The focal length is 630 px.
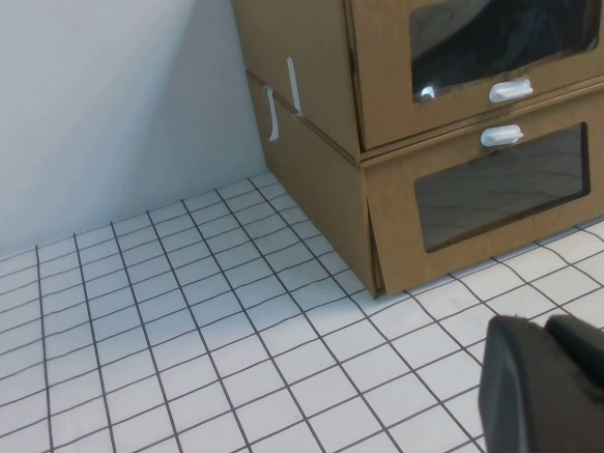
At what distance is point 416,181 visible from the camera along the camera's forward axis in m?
0.524

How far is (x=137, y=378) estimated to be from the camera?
21.13 inches

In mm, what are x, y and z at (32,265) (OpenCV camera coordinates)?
(-308, 45, 725)

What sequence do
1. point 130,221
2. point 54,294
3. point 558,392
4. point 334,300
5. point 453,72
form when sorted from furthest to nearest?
point 130,221 > point 54,294 > point 334,300 > point 453,72 > point 558,392

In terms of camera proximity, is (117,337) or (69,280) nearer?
(117,337)

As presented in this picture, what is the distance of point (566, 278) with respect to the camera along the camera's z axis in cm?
54.6

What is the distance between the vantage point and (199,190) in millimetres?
796

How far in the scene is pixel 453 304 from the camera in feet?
1.781

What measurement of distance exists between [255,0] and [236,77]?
0.145 metres

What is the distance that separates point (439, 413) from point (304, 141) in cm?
28.7

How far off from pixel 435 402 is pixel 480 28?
283mm

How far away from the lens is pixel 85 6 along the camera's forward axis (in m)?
0.653

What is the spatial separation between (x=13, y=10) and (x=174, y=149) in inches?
8.77

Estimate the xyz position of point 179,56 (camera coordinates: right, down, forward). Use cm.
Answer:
(-13.7, -19.1, 71.0)

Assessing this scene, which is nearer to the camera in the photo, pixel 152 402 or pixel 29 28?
pixel 152 402

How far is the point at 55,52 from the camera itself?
0.664 metres

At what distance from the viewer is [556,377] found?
92 millimetres

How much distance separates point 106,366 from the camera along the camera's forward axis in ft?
1.830

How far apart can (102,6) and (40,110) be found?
0.130 metres

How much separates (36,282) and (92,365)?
0.589 feet

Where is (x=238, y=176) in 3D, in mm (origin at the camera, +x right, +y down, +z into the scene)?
(-81, -64, 805)

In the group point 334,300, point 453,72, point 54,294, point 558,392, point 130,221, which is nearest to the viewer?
point 558,392
